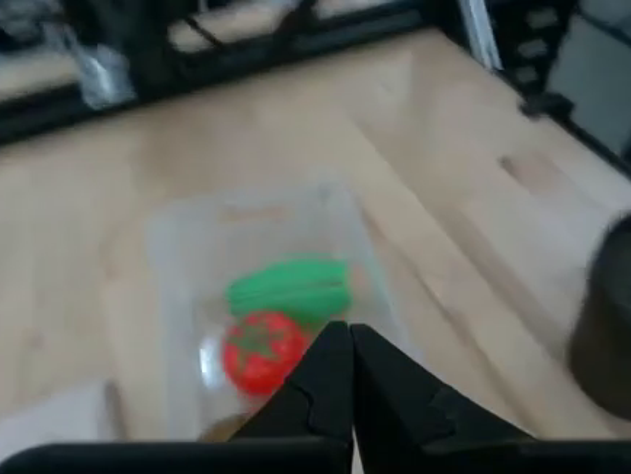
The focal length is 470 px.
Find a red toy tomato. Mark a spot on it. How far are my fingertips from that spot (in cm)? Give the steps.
Where the fingertips would meet: at (354, 348), depth: about 11.0 cm
Red toy tomato: at (266, 340), depth: about 29.6 cm
Forward = object depth - fingertip depth = 29.6 - 11.0 = 18.6 cm
Right of the fingertips: about -3.8 cm
Down from the fingertips: about 2.8 cm
Straight-line distance = sqrt(forward^2 + right^2 + down^2) = sqrt(18.6^2 + (-3.8)^2 + 2.8^2) = 19.2 cm
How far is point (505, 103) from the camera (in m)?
0.504
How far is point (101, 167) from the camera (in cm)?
46.7
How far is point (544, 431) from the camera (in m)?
0.296
